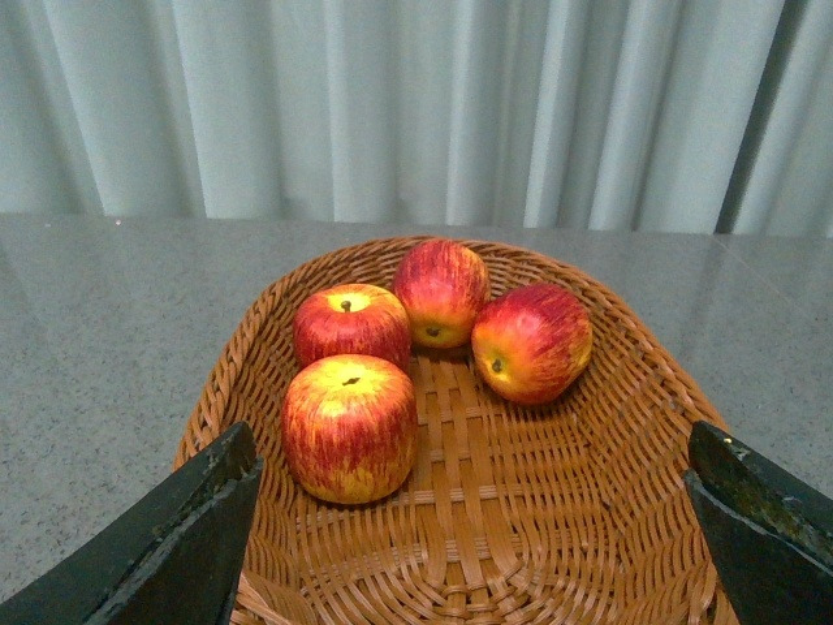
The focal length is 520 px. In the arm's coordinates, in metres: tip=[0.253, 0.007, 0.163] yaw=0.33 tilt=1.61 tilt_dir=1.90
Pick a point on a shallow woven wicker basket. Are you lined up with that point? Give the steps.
Shallow woven wicker basket: at (548, 513)
Going straight down, the gripper lands: below the picture
Offset right in the picture ≈ 0.060 m
Offset up in the picture ≈ 0.102 m
Picture right, in the arm's axes = (cos(yaw), sin(yaw)) = (cos(0.33), sin(0.33)) = (0.946, 0.324)
Picture up, in the arm's axes = (-sin(yaw), cos(yaw)) = (-0.324, 0.946)
Move = offset right · picture right + offset up · picture up = 0.060 · (0.946, 0.324) + 0.102 · (-0.324, 0.946) = (0.024, 0.116) m
New position = tip + move = (0.253, 0.007) + (0.024, 0.116) = (0.277, 0.123) m
Distance to move = √(0.024² + 0.116²) = 0.118 m
Lined up (within 0.02 m)? 0.118 ≥ 0.02, so no
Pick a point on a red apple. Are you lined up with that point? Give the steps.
Red apple: at (440, 279)
Going straight down, the gripper lands: below the picture
Offset right in the picture ≈ 0.010 m
Offset up in the picture ≈ 0.236 m
Picture right, in the arm's axes = (cos(yaw), sin(yaw)) = (cos(0.33), sin(0.33)) = (0.946, 0.324)
Picture up, in the arm's axes = (-sin(yaw), cos(yaw)) = (-0.324, 0.946)
Move = offset right · picture right + offset up · picture up = 0.010 · (0.946, 0.324) + 0.236 · (-0.324, 0.946) = (-0.067, 0.226) m
New position = tip + move = (0.253, 0.007) + (-0.067, 0.226) = (0.186, 0.233) m
Distance to move = √((-0.067)² + 0.226²) = 0.236 m
Lined up (within 0.02 m)? 0.236 ≥ 0.02, so no
